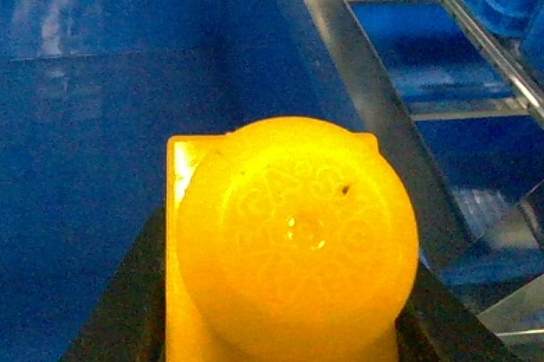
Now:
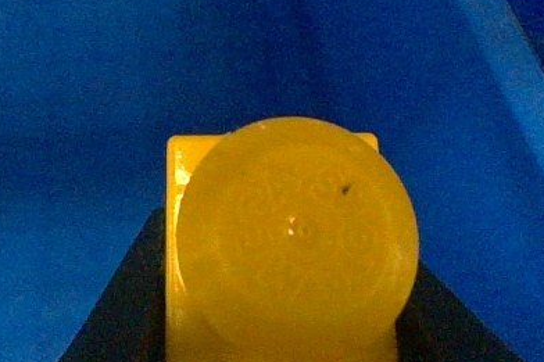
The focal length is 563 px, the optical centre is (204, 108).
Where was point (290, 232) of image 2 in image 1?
moved
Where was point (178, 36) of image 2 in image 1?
[144, 177]
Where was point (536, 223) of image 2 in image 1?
hidden
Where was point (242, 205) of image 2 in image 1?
moved
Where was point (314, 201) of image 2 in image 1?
moved
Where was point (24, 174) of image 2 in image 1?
out of view
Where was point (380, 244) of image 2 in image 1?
on the gripper
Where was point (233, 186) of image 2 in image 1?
moved
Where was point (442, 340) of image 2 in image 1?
on the gripper
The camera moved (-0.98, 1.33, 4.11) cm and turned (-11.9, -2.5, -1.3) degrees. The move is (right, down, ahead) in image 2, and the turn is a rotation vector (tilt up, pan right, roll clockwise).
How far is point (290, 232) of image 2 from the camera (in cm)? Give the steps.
Same point in image 1: it moved, so can't triangulate
Depth ≈ 6.4 cm
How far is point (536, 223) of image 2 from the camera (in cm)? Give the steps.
Same point in image 1: hidden, so can't triangulate
Depth ≈ 17.6 cm
